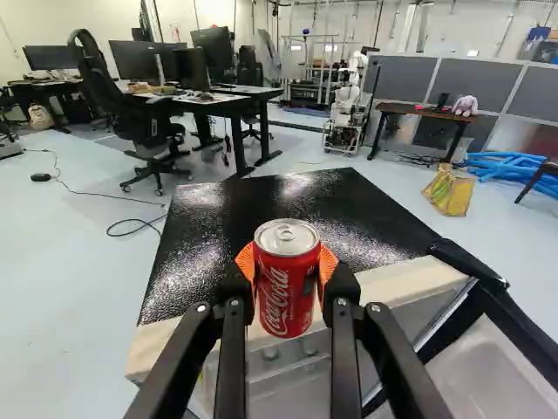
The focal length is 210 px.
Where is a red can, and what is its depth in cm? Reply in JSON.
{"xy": [288, 244], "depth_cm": 16.8}
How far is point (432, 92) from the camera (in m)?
2.69
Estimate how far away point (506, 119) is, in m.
2.47
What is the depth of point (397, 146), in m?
3.10
